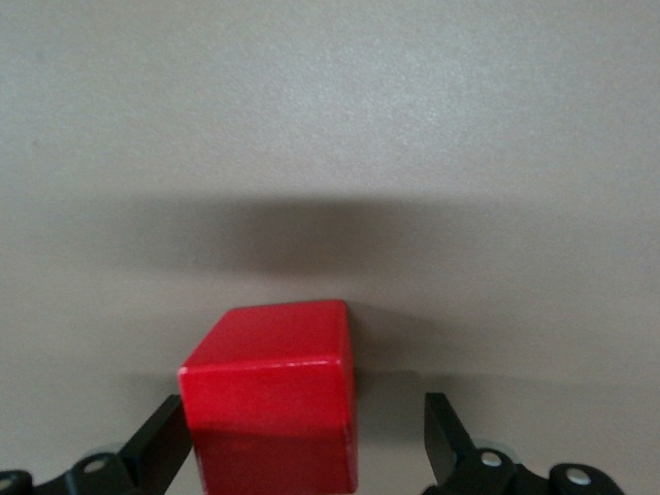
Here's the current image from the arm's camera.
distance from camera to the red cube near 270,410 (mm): 118
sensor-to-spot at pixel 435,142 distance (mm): 143
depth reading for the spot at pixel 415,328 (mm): 158
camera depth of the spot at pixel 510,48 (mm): 135
